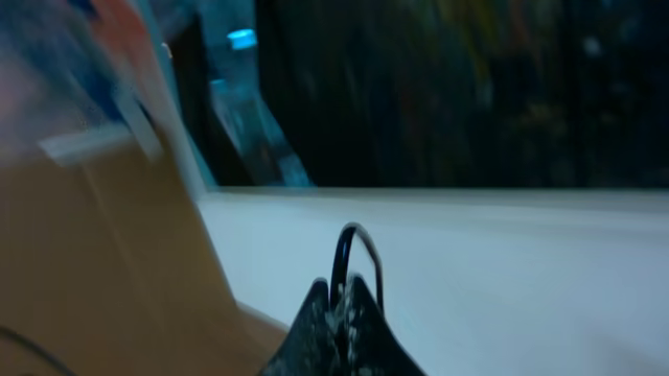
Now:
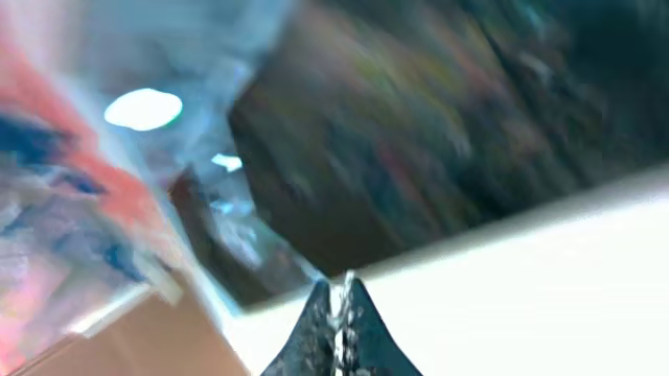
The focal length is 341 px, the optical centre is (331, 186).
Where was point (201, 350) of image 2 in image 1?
[167, 207]
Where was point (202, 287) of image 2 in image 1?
[182, 150]
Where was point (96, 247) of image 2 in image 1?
[76, 69]
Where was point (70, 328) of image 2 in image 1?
[41, 147]
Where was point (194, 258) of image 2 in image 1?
[180, 117]
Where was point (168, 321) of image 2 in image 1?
[141, 170]
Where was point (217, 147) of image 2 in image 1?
[235, 2]
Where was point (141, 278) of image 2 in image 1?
[121, 120]
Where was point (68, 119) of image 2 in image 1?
out of view
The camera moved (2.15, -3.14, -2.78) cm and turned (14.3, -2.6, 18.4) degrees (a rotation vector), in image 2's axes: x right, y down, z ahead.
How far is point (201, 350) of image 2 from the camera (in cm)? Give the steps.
Same point in image 1: (167, 207)
Lens distortion: small
Without the rotation = (167, 207) rotated by (-14.3, 2.6, -18.4) degrees = (205, 345)
Parallax in y = 345 - 350 = -5 px, too small to triangulate
Depth ≈ 97.0 cm
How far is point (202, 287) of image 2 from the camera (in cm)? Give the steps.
Same point in image 1: (182, 150)
Lens distortion: small
Without the rotation = (182, 150) rotated by (-14.3, 2.6, -18.4) degrees = (207, 281)
Parallax in y = 281 - 287 = -6 px, too small to triangulate
Depth ≈ 104.7 cm
